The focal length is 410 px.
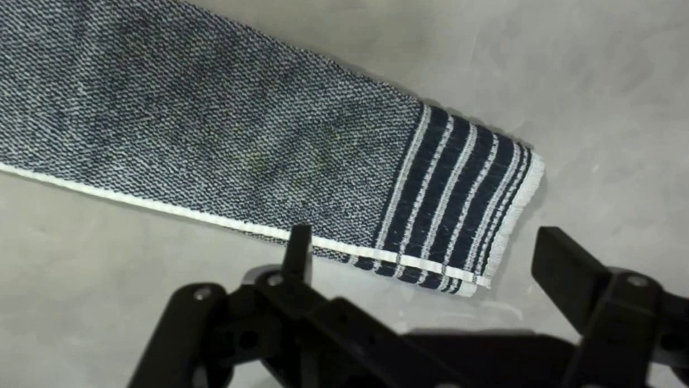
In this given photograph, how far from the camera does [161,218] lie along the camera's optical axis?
1.042 ft

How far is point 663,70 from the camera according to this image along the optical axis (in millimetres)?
332

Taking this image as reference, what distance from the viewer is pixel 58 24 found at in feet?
0.857

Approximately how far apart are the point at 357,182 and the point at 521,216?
0.153 m

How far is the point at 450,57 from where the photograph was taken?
0.309m

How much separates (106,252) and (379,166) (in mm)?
222

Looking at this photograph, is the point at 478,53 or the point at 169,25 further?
the point at 478,53

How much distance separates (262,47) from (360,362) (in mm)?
244

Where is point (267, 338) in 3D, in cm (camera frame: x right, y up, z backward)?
(-2.2, -4.1, -11.6)

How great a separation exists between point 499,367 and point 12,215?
0.355 meters

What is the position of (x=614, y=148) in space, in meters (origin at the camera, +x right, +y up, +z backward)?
(0.230, 0.038, -0.347)

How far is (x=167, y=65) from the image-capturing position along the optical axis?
27.5 cm

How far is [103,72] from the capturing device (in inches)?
10.64

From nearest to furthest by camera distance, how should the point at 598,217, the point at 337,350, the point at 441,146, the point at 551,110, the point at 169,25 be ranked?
1. the point at 337,350
2. the point at 169,25
3. the point at 441,146
4. the point at 551,110
5. the point at 598,217

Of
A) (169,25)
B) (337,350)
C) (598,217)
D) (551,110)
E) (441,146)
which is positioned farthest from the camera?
(598,217)

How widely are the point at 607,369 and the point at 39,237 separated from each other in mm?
366

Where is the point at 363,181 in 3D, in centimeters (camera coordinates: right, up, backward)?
(1.5, 0.9, -31.1)

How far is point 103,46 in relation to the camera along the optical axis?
267 millimetres

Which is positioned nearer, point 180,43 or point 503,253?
point 180,43

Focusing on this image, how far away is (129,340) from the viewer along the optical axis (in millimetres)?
343

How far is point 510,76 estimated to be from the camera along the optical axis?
1.046ft

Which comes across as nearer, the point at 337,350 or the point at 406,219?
the point at 337,350

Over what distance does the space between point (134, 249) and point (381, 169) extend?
0.202 metres
